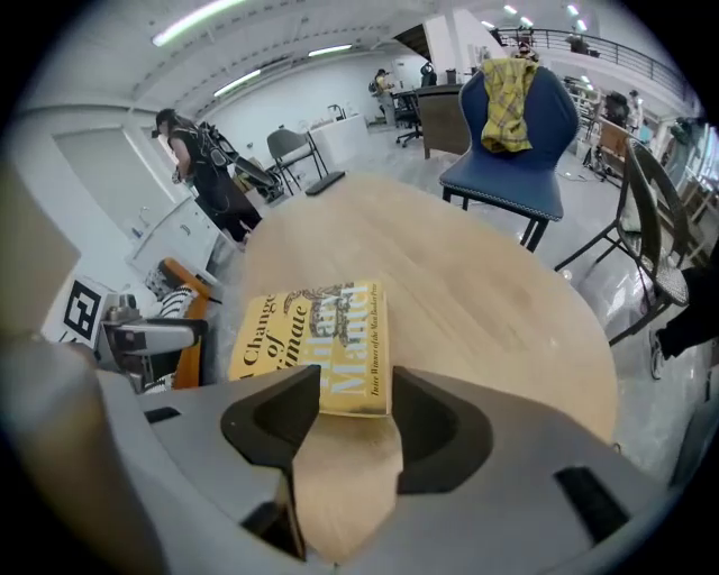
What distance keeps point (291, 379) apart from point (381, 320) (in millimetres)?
131

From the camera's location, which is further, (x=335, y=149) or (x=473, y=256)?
(x=335, y=149)

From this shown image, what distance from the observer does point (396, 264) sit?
0.266 metres

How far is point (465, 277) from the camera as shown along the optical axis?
216 millimetres

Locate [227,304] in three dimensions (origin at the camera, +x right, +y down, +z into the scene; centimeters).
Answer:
(-103.8, 15.0, 111.6)

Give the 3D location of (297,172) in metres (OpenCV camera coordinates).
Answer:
(-1.122, -2.004, 2.557)

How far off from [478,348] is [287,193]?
2678 millimetres

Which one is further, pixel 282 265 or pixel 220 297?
pixel 220 297

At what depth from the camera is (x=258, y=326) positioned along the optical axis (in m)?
0.238

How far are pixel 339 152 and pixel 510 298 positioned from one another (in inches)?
111.58

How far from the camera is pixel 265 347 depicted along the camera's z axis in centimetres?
21.2

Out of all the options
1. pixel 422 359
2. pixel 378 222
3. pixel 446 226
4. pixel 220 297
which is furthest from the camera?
pixel 220 297

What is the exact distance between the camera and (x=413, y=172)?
142.8cm

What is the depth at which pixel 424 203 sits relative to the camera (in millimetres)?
339

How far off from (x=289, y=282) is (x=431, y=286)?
0.257 metres

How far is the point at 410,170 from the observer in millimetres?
1479

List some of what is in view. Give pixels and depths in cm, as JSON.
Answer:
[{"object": "book", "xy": [320, 330], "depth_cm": 20.3}]

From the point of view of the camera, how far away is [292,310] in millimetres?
234
